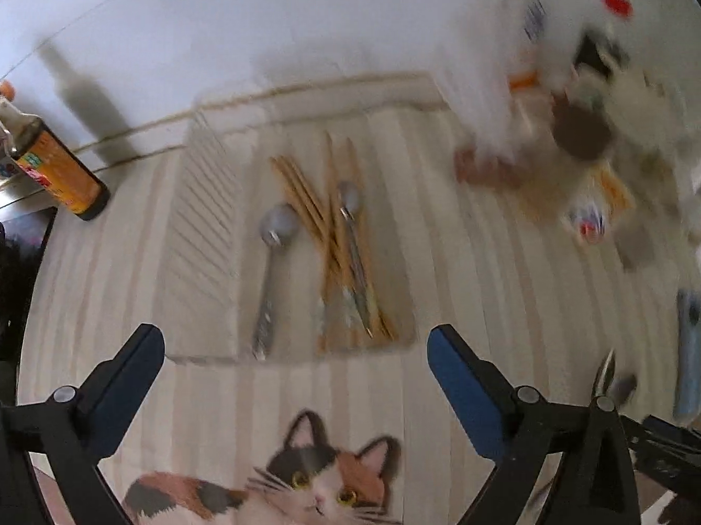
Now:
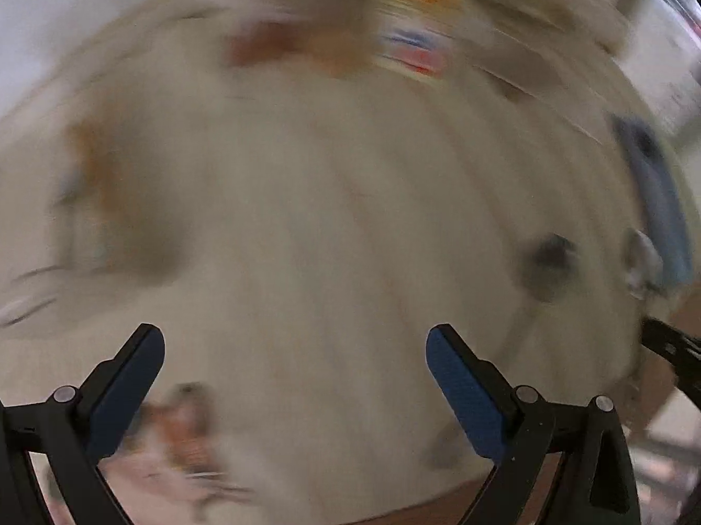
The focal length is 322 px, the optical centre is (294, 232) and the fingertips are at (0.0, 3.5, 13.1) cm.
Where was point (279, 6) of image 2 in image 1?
[517, 152]
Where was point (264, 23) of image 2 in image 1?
[497, 158]
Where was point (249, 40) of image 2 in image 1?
[479, 164]
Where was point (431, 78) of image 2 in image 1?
[589, 243]
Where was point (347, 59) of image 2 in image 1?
[547, 213]
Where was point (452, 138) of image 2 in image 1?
[591, 291]
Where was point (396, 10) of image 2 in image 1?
[592, 194]
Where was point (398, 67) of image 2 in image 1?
[573, 229]
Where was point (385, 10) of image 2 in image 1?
[585, 190]
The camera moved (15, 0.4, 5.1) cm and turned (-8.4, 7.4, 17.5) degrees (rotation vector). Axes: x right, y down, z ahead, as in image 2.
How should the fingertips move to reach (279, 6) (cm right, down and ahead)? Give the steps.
In image 1: (517, 152)
Lens distortion: too large to triangulate
Depth by eye ≈ 19.6 cm
Right of the camera ≈ -1.1 cm
Down from the camera ≈ -16.9 cm
From the fingertips = (right, down, depth) − fingertips = (-1.1, -16.9, 19.6) − (0.0, 3.5, 13.1) = (-1.1, -20.4, 6.5) cm
Between the fingers? no
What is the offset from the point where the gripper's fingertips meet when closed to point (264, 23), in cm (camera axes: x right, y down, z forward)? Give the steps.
In image 1: (497, 158)
Lens distortion: too large to triangulate
Depth by eye ≈ 21.5 cm
Right of the camera ≈ -2.4 cm
Down from the camera ≈ -16.5 cm
From the fingertips = (right, down, depth) − fingertips = (-2.4, -16.5, 21.5) − (0.0, 3.5, 13.1) = (-2.4, -20.0, 8.4) cm
Between the fingers? no
